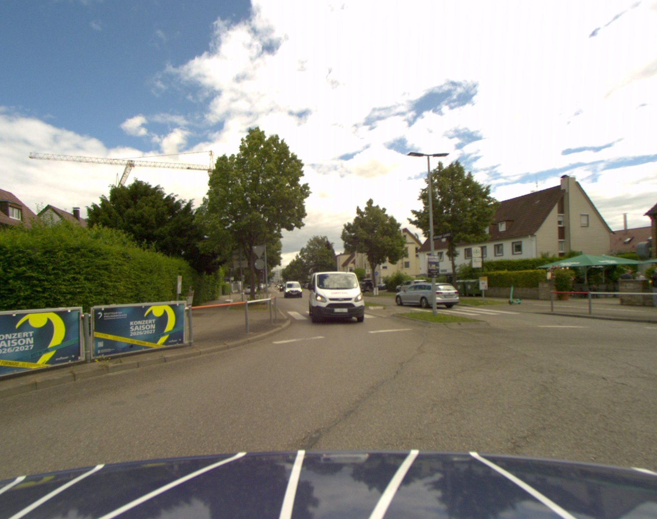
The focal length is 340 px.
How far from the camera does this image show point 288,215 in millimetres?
19260

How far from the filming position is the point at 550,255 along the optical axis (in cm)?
3757

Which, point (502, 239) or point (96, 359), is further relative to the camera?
point (502, 239)

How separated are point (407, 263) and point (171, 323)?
6968 centimetres

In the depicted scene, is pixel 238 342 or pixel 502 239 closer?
pixel 238 342

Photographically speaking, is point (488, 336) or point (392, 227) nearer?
point (488, 336)

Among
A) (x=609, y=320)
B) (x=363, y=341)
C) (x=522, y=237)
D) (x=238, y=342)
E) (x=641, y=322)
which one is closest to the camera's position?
(x=238, y=342)

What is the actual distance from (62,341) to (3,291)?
3.28 m

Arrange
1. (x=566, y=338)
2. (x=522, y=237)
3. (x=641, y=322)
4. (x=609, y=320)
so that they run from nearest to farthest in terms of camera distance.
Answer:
(x=566, y=338) → (x=641, y=322) → (x=609, y=320) → (x=522, y=237)

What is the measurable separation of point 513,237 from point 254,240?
3122 cm

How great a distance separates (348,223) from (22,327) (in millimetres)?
37187

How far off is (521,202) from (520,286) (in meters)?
22.4

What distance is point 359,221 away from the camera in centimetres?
4098

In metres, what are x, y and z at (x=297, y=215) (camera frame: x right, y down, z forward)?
(-1.89, -2.48, 19.31)

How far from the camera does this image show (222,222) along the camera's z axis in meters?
18.6

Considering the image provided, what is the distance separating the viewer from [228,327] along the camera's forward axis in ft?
36.6

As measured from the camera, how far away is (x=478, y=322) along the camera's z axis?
44.6 feet

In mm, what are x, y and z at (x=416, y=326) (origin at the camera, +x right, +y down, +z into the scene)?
(3007, 2357, 11829)

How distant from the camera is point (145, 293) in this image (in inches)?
447

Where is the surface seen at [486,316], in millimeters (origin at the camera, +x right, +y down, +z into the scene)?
(7129, 2654, 15800)

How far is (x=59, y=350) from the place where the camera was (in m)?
5.12

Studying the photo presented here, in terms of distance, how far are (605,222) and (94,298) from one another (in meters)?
47.9

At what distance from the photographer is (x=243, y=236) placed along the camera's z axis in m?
20.9
